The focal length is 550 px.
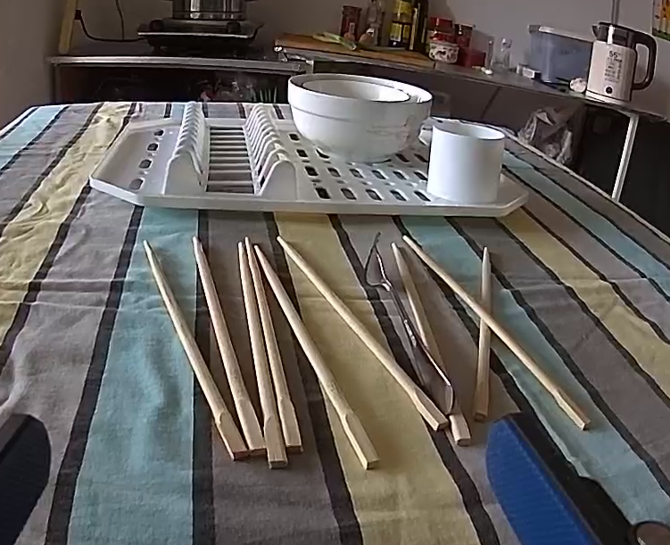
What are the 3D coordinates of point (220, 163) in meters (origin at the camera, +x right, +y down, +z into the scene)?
(-0.109, -0.105, 0.512)

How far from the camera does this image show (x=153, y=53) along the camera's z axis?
138.1 cm

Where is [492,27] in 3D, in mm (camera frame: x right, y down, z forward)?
(573, -845, 1733)

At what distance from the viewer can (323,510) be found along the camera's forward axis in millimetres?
189

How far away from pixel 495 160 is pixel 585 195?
0.684ft

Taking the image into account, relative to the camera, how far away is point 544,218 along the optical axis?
20.07 inches

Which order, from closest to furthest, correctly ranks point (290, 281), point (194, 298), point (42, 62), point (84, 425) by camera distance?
point (84, 425) < point (194, 298) < point (290, 281) < point (42, 62)

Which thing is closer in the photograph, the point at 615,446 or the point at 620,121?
the point at 615,446

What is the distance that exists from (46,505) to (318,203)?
302mm

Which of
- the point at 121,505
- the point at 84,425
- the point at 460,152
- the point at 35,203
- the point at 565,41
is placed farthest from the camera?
the point at 565,41

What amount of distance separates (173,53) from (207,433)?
138.1 cm

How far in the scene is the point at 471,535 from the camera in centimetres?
18.5

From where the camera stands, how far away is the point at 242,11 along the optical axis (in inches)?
58.99

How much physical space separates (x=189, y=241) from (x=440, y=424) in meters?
0.217

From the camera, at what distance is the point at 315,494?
195mm

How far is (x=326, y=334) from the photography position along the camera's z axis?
29.4 centimetres

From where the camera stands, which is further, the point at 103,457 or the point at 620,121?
the point at 620,121

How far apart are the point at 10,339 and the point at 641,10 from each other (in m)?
2.231

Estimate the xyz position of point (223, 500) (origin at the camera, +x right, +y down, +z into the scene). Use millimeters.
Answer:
(-39, 83, 185)

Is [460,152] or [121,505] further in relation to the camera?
[460,152]

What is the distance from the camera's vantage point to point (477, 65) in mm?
1692

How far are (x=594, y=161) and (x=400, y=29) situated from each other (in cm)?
82.7

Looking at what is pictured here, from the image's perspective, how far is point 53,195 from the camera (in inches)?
16.46
